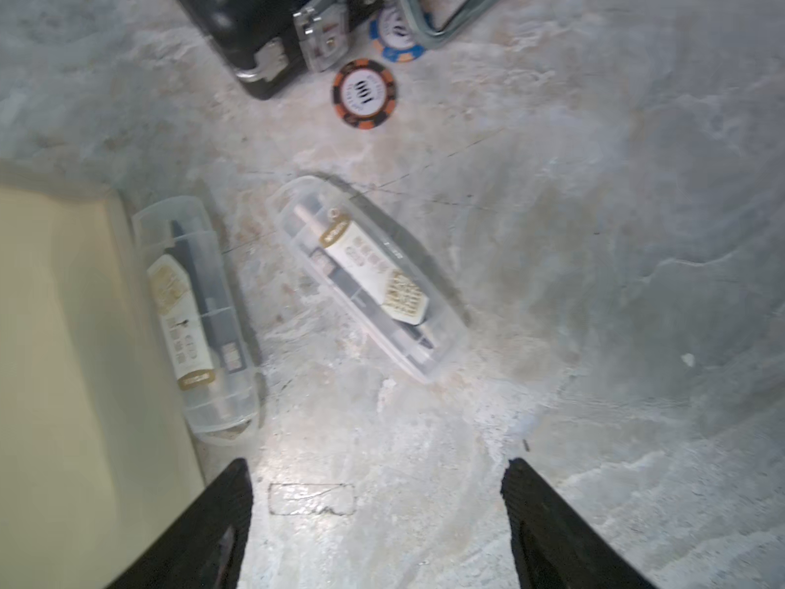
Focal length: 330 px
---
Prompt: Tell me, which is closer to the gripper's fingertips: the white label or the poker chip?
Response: white label

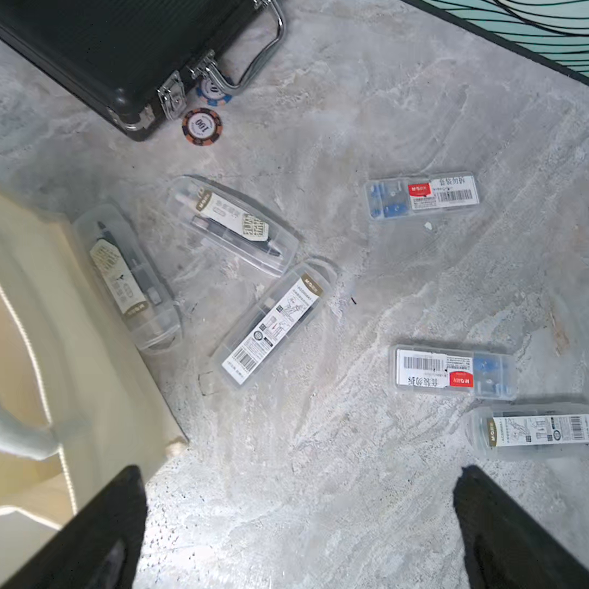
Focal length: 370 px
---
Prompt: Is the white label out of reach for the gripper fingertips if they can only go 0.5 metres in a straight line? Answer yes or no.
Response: No

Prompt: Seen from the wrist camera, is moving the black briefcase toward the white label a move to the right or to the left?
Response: right

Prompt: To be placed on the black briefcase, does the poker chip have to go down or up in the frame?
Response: up

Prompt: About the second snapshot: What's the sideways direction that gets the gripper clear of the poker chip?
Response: right

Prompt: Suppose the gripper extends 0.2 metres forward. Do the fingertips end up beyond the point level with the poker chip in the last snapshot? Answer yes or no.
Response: No

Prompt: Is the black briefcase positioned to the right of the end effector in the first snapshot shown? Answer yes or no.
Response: No

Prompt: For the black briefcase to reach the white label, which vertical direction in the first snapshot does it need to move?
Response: down

